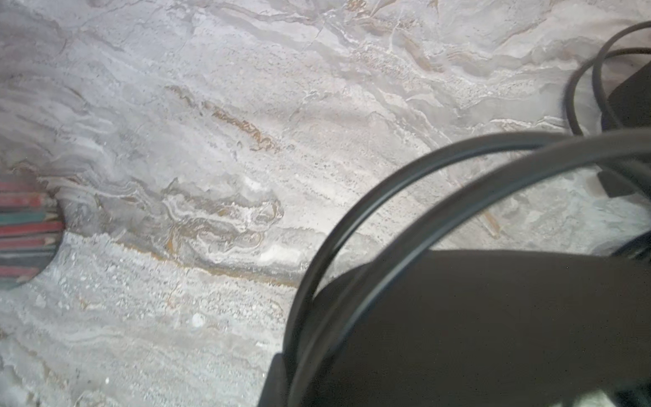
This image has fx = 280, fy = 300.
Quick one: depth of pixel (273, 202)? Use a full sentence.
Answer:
From the lens, pixel (273, 202) is about 9.7 inches away.
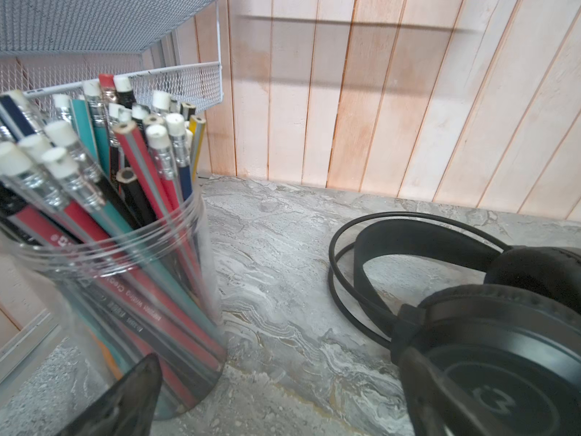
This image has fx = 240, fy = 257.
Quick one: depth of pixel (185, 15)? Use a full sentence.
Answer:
From the lens, pixel (185, 15) is about 11.5 inches away.
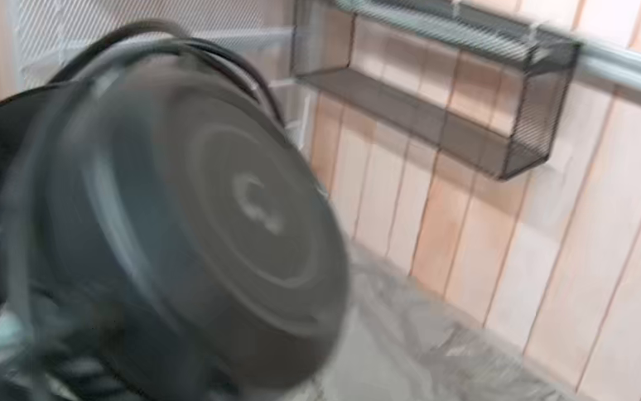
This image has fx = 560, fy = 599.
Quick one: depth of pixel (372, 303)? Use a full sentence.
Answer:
From the lens, pixel (372, 303) is about 30.3 inches away.
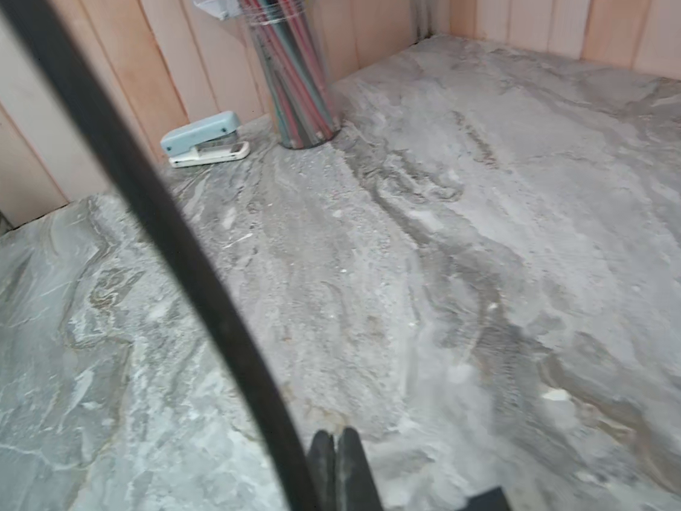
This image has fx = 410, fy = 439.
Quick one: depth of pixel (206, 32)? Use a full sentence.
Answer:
From the lens, pixel (206, 32) is about 22.1 inches away.
